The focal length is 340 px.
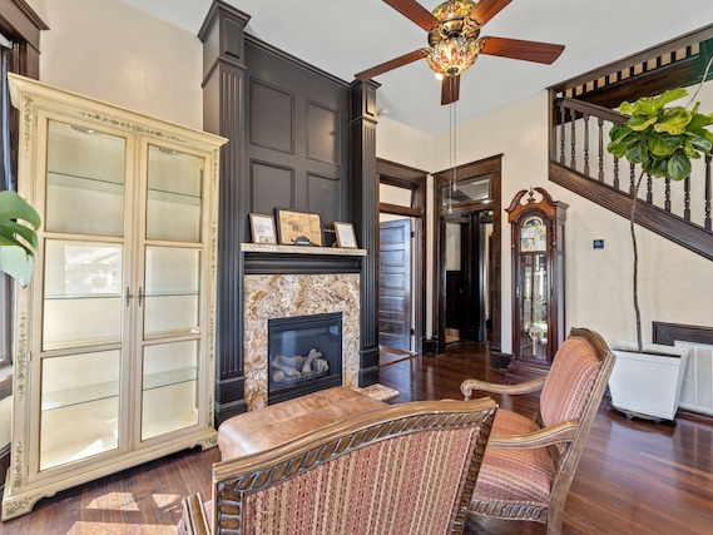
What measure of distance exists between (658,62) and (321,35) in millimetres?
3541

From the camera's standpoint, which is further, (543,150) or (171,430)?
(543,150)

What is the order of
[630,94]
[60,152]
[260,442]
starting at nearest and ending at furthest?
[260,442] < [60,152] < [630,94]

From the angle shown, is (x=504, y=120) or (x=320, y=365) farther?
(x=504, y=120)

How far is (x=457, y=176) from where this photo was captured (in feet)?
16.0

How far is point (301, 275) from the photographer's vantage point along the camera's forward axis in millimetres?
3302

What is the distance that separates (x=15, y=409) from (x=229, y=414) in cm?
128

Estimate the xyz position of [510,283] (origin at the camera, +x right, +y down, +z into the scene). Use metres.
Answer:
(1.94, 0.20, 4.18)

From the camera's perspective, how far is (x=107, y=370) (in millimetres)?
2234

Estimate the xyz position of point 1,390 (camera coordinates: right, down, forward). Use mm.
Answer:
(-2092, 726, 2111)

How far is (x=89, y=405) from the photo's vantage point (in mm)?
2186

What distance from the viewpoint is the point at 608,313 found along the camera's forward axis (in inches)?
137

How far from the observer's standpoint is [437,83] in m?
3.78

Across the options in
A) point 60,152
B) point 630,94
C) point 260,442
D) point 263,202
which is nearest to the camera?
point 260,442

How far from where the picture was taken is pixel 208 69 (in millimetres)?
2936

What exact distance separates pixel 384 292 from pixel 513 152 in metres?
2.75

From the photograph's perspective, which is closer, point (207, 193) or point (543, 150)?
point (207, 193)

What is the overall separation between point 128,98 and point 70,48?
1.33 ft

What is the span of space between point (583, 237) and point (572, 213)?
30 centimetres

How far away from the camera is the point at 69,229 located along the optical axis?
2122 mm

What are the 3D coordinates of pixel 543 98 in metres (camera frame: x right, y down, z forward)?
(2.24, -2.02, 3.98)

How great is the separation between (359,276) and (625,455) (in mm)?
2638

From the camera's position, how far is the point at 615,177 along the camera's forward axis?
11.1 feet
